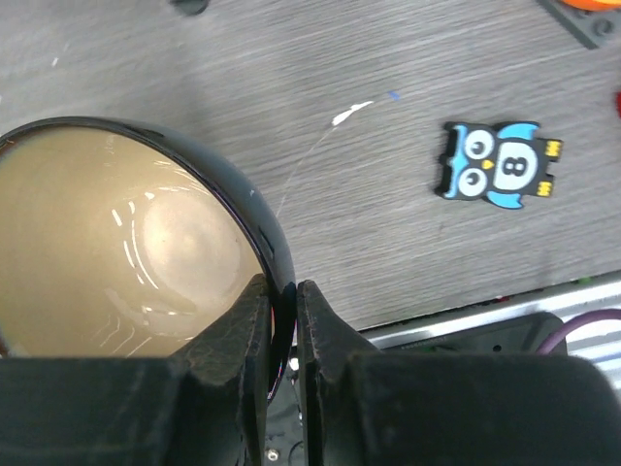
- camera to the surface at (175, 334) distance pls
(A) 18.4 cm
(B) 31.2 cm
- (A)
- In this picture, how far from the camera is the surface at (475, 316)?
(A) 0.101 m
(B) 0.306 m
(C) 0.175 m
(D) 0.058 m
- (B)
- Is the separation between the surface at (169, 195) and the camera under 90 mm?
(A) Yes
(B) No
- (B)
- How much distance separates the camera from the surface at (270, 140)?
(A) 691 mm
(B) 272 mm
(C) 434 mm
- (B)
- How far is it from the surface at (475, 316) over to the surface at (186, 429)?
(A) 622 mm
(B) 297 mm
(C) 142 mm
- (B)
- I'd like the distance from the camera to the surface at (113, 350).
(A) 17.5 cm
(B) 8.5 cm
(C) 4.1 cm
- (A)
